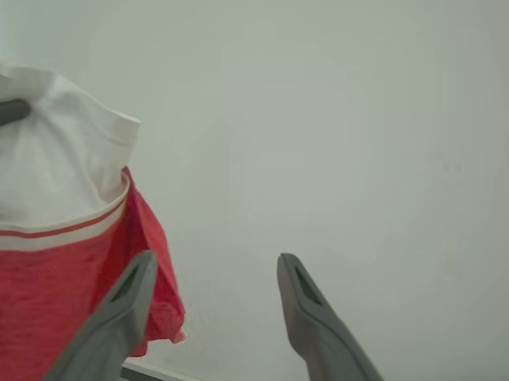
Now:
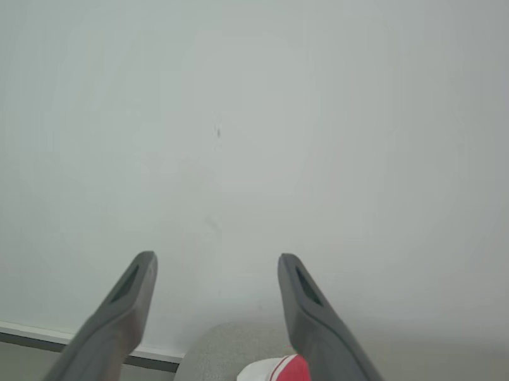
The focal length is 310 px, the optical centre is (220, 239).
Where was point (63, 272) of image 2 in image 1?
[244, 317]
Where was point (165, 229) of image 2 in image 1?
[355, 260]
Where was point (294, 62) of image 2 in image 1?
[488, 72]
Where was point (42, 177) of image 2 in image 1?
[235, 224]
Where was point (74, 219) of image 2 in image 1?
[260, 261]
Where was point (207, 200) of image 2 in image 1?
[401, 222]
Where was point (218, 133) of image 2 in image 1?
[411, 153]
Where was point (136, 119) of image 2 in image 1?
[326, 156]
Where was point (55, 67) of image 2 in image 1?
[254, 129]
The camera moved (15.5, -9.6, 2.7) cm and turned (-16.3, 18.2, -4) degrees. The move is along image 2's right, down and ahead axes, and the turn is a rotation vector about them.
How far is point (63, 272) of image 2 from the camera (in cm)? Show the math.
Match in image 1: (244, 317)
Lens distortion: small
Without the rotation = (244, 317) rotated by (16.3, -18.2, 4) degrees = (142, 225)
Disparity in x = 142 − 63 = 79 px
Pixels from centre = 142 − 220 = -78 px
Depth = (focal length × move right − pixels from centre × move ahead) ÷ disparity = (310 × 15.5 − (-78) × 2.7) ÷ 79 = (4805 − (-210.6)) ÷ 79 = 5015.6 ÷ 79 = 63.5 cm
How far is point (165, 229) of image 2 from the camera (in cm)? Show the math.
Match in image 1: (355, 260)
Lens distortion: small
Without the rotation = (355, 260) rotated by (16.3, -18.2, 4) degrees = (251, 177)
Disparity in x = 251 − 165 = 86 px
Pixels from centre = 251 − 220 = 31 px
Depth = (focal length × move right − pixels from centre × move ahead) ÷ disparity = (310 × 15.5 − 31 × 2.7) ÷ 86 = (4805 − 83.7) ÷ 86 = 4721.3 ÷ 86 = 54.9 cm
